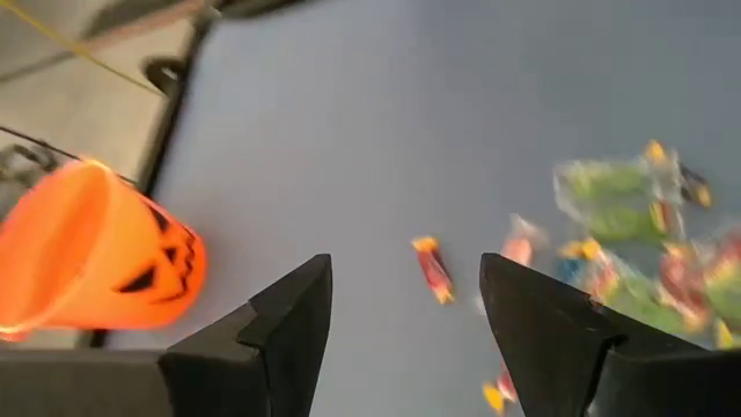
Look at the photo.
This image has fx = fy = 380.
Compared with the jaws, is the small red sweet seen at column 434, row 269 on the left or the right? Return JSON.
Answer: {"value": "right"}
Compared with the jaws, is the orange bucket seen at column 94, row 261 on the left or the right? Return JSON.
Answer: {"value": "left"}
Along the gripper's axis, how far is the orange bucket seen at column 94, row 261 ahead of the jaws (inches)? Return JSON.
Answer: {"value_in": 5.7}
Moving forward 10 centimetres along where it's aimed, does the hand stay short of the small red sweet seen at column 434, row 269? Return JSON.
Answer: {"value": true}
